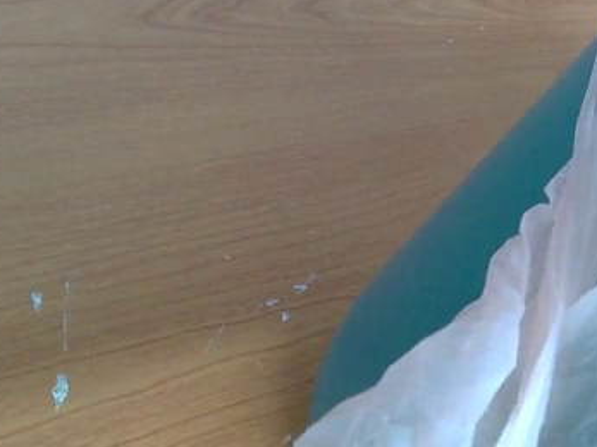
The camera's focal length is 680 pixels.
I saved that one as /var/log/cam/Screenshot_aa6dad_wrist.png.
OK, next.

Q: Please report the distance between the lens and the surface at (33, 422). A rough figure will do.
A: 26 centimetres.
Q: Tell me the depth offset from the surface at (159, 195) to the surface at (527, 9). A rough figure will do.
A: 17 centimetres.
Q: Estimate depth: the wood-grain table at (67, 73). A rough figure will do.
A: 34 centimetres.
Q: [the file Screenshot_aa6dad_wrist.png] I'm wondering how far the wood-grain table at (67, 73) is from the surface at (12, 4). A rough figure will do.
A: 5 centimetres.
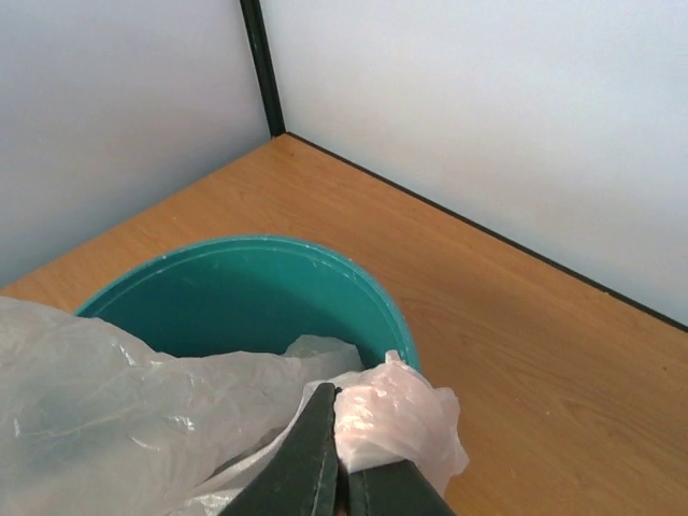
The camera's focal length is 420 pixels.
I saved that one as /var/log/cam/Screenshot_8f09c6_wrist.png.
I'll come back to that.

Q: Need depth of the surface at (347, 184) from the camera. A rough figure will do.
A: 82 centimetres.
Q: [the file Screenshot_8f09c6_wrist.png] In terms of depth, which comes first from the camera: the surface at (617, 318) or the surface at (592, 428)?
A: The surface at (592, 428).
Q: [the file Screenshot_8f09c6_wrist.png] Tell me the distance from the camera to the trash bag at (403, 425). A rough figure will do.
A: 7 centimetres.
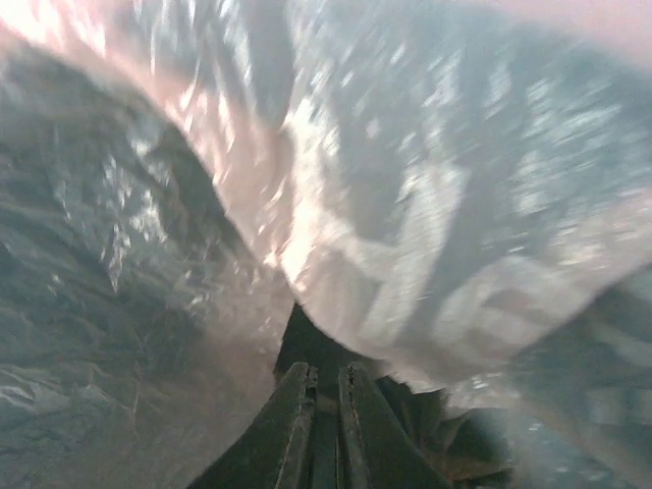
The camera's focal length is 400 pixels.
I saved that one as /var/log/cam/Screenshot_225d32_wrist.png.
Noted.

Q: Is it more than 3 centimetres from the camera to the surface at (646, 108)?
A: Yep.
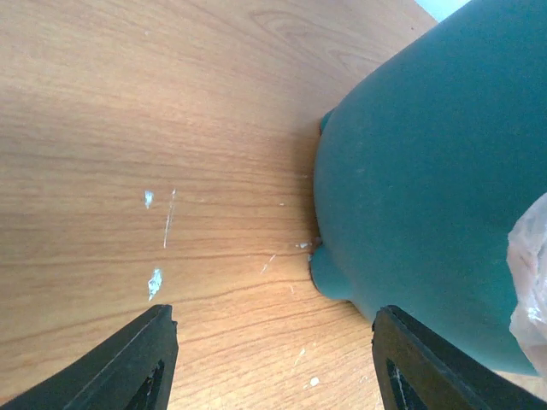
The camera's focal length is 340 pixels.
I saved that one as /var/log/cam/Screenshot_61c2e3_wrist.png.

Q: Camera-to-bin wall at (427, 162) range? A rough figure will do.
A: 13 centimetres.
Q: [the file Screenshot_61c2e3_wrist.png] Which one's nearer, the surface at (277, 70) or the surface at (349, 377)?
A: The surface at (349, 377).
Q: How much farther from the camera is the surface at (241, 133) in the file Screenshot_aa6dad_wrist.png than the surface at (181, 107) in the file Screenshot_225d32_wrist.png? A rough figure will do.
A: 27 centimetres.
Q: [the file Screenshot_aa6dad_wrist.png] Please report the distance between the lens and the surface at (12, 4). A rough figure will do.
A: 34 centimetres.
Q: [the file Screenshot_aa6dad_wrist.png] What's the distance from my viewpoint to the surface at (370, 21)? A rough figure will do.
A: 43 centimetres.
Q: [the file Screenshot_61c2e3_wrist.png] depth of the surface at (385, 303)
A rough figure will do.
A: 16 centimetres.
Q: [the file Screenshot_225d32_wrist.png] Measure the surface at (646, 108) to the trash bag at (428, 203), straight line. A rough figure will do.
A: 4 centimetres.
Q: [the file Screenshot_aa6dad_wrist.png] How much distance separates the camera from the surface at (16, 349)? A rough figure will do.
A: 27 centimetres.
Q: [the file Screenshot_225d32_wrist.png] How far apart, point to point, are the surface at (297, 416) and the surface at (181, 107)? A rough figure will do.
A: 7 centimetres.
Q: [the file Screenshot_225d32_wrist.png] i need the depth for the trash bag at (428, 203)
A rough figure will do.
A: 9 centimetres.
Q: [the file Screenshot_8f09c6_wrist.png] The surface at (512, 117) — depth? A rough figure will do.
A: 57 centimetres.
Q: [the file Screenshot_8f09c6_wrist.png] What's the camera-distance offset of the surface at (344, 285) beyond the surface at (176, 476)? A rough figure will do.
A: 13 centimetres.
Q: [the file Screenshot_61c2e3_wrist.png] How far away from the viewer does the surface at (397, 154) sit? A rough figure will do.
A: 14 centimetres.
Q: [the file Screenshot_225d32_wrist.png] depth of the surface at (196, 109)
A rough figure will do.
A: 9 centimetres.
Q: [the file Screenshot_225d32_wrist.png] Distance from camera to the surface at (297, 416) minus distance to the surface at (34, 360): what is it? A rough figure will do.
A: -3 centimetres.
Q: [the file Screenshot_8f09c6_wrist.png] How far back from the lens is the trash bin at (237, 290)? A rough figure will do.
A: 36 centimetres.
